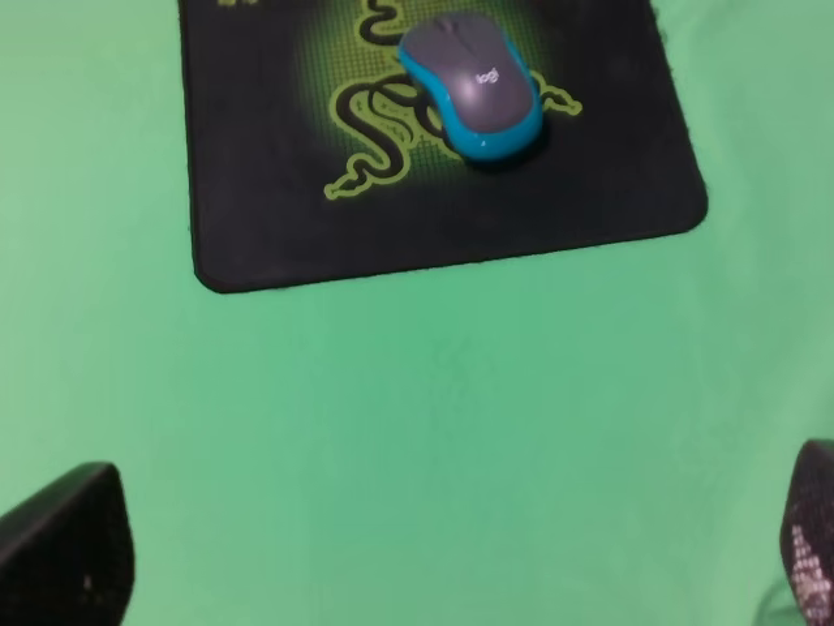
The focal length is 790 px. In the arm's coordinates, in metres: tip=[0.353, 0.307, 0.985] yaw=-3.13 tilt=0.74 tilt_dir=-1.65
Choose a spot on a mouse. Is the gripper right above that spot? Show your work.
Mouse: at (459, 55)
Going straight down, the gripper lands at: (382, 566)
Offset right in the picture ≈ 0.036 m
Offset up in the picture ≈ 0.253 m
Picture right, in the arm's axes = (cos(yaw), sin(yaw)) = (cos(-3.13), sin(-3.13)) = (-1.000, -0.012)
Picture up, in the arm's axes = (-sin(yaw), cos(yaw)) = (0.012, -1.000)
Move = offset right × picture right + offset up × picture up = 0.036 × (-1.000, -0.012) + 0.253 × (0.012, -1.000) = (-0.033, -0.253) m
Goal = tip + move = (0.353, 0.307) + (-0.033, -0.253) = (0.320, 0.054) m
Distance to move = √((-0.033)² + (-0.253)²) = 0.255 m
Lined up (within 0.02 m)? 0.255 ≥ 0.02, so no
